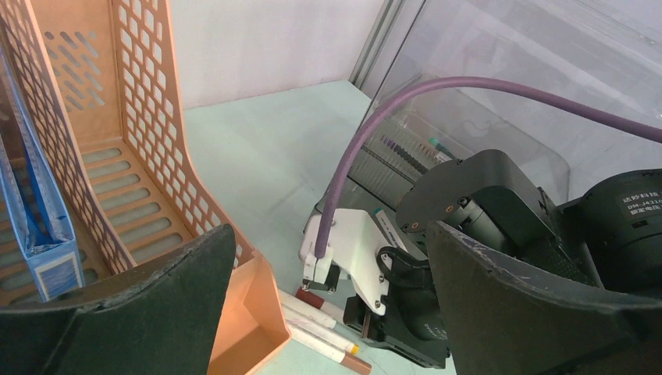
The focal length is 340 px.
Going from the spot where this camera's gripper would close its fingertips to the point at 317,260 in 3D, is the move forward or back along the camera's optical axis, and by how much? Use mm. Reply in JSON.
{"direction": "forward", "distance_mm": 77}

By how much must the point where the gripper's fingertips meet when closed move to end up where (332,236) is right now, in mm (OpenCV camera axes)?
(2, 16, 90)

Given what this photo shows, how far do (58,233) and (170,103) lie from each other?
165 millimetres

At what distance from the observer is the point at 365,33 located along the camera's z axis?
0.711 m

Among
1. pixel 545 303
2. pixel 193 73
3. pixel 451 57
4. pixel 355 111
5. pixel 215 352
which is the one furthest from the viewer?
pixel 355 111

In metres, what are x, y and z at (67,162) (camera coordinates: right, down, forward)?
(-0.222, -0.022, 0.279)

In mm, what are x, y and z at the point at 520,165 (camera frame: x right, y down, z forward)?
(254, -32, 452)

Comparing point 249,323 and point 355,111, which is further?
point 355,111

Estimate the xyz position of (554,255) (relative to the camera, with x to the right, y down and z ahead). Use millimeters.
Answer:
(110, 33, 166)

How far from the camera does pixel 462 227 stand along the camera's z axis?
0.561 feet

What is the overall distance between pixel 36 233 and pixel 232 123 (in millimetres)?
378

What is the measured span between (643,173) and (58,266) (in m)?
0.312

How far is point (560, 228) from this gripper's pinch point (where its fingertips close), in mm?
128

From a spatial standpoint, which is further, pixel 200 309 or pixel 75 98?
pixel 75 98

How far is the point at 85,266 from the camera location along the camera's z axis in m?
0.296

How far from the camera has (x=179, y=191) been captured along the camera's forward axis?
13.51 inches

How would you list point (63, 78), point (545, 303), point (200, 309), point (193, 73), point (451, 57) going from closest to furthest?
point (545, 303) → point (200, 309) → point (63, 78) → point (451, 57) → point (193, 73)

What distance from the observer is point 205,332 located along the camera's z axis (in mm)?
116

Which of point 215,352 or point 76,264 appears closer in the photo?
point 76,264

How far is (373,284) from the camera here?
0.798ft

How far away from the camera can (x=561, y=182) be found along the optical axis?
0.447m

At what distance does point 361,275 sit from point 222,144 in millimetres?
327

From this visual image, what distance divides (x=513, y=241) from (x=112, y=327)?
6.96 inches

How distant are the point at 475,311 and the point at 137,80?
351mm

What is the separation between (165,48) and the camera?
264 mm

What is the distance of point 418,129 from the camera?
1.412 feet

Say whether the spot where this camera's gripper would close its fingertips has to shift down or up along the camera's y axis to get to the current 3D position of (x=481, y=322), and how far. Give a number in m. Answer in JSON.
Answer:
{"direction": "down", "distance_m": 0.020}
